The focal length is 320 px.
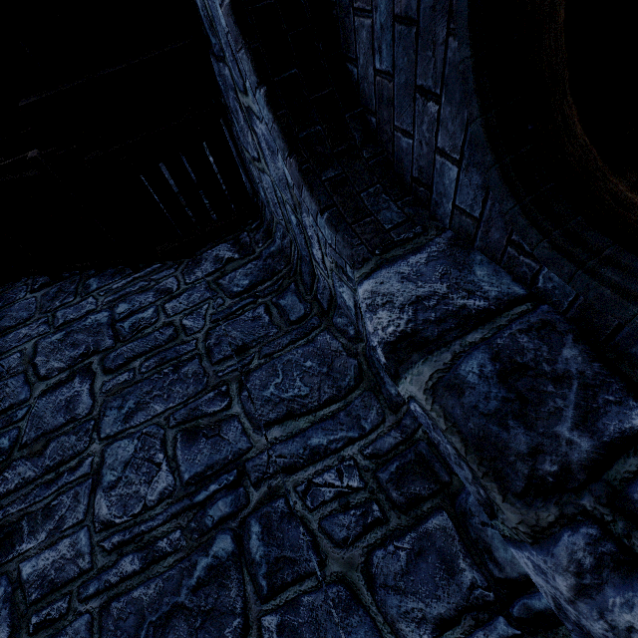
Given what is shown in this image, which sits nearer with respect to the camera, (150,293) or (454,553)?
(454,553)

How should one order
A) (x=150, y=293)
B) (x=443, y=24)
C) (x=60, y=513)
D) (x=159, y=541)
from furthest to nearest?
1. (x=150, y=293)
2. (x=60, y=513)
3. (x=159, y=541)
4. (x=443, y=24)

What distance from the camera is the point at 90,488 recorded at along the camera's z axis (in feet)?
9.96

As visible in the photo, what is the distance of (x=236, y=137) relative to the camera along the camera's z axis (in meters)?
3.94

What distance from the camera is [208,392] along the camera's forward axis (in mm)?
3406

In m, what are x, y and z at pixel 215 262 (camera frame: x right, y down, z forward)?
(-1.50, -0.82, 4.63)

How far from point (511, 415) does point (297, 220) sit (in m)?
2.49

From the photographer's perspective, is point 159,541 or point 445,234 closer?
point 445,234

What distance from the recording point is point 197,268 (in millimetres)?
4629

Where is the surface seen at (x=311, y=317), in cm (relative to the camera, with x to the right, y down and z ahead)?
(-9, -2, 365)

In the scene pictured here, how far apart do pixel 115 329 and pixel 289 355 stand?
2.50 m

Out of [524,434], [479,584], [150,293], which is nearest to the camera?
[524,434]

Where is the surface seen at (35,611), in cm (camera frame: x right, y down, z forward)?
(-226, 233, 254)

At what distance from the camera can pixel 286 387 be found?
3.27 meters

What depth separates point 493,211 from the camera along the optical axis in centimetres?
152

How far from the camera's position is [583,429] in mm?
1167

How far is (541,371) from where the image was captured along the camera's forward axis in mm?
1313

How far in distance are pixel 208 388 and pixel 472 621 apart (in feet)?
9.32

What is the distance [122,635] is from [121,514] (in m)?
0.83

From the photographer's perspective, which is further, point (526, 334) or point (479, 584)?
point (479, 584)

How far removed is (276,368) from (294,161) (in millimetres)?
2081

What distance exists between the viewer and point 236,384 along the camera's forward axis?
134 inches

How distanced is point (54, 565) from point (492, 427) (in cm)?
368
